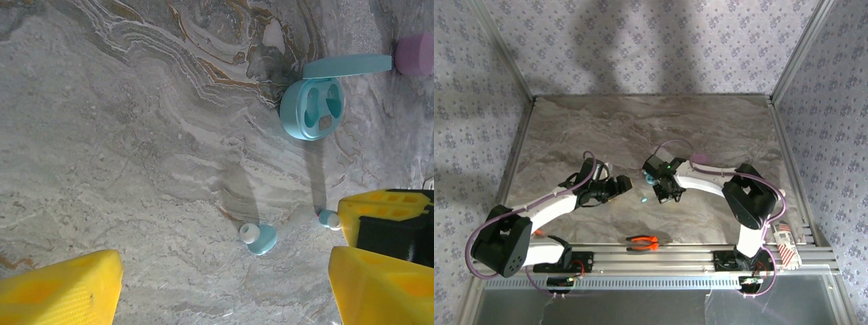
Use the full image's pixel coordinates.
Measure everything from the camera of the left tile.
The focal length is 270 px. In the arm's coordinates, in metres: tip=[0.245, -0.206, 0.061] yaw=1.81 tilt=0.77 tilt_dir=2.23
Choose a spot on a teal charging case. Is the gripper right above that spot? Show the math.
Teal charging case: at (313, 108)
Going straight down, the gripper lands at: (158, 223)
Error right in the picture: about 0.103 m
Error up in the picture: about 0.056 m
Picture right, in the arm's axes = (cos(yaw), sin(yaw)) = (cos(1.81), sin(1.81)) = (-0.237, 0.972)
Picture up, in the arm's axes = (-sin(yaw), cos(yaw)) = (-0.972, -0.237)
Move = error right * picture right + error up * picture up = 0.103 * (-0.237, 0.972) + 0.056 * (-0.972, -0.237) = (-0.079, 0.087) m
New position = tip + move = (0.245, -0.206) + (-0.079, 0.087) = (0.166, -0.119) m
Length of the move = sqrt((-0.079)^2 + 0.087^2) = 0.118 m
Lined up (within 0.02 m)? 0.118 >= 0.02, so no
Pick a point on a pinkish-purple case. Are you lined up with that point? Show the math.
Pinkish-purple case: at (415, 54)
Going straight down, the gripper lands at: (158, 223)
Error right in the picture: about 0.280 m
Error up in the picture: about 0.115 m
Picture right, in the arm's axes = (cos(yaw), sin(yaw)) = (cos(1.81), sin(1.81)) = (-0.237, 0.972)
Picture up, in the arm's axes = (-sin(yaw), cos(yaw)) = (-0.972, -0.237)
Move = error right * picture right + error up * picture up = 0.280 * (-0.237, 0.972) + 0.115 * (-0.972, -0.237) = (-0.178, 0.245) m
New position = tip + move = (0.245, -0.206) + (-0.178, 0.245) = (0.067, 0.039) m
Length of the move = sqrt((-0.178)^2 + 0.245^2) = 0.303 m
Lined up (within 0.02 m)? 0.303 >= 0.02, so no
